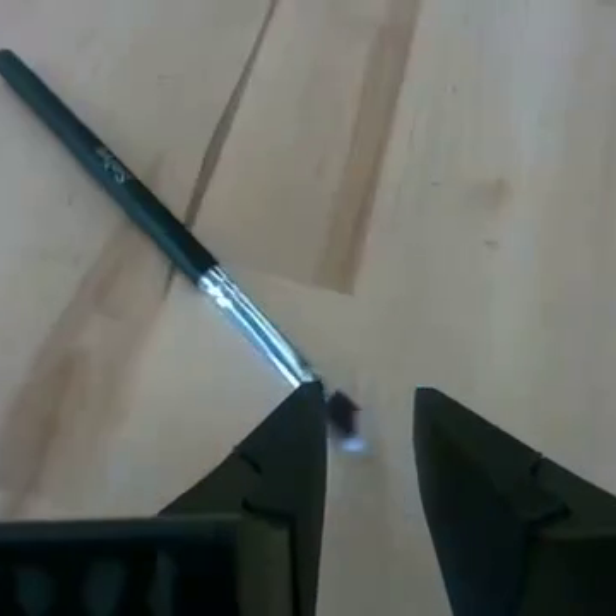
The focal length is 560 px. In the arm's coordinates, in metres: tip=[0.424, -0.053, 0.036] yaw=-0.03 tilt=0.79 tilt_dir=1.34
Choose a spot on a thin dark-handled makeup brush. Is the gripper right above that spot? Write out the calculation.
Thin dark-handled makeup brush: pixel (190, 257)
Where the gripper would land: (350, 435)
Offset right in the image ~ -0.040 m
Offset up in the image ~ 0.041 m
Image right, in the arm's axes = (cos(yaw), sin(yaw)) = (cos(-0.03), sin(-0.03)) = (1.000, -0.030)
Image up, in the arm's axes = (-sin(yaw), cos(yaw)) = (0.030, 1.000)
Move = offset right * image right + offset up * image up = -0.040 * (1.000, -0.030) + 0.041 * (0.030, 1.000) = (-0.039, 0.042) m
Target = tip + move = (0.424, -0.053) + (-0.039, 0.042) = (0.385, -0.011) m
Length of the move = sqrt((-0.039)**2 + 0.042**2) = 0.057 m
Lined up (within 0.02 m)? 0.057 >= 0.02, so no
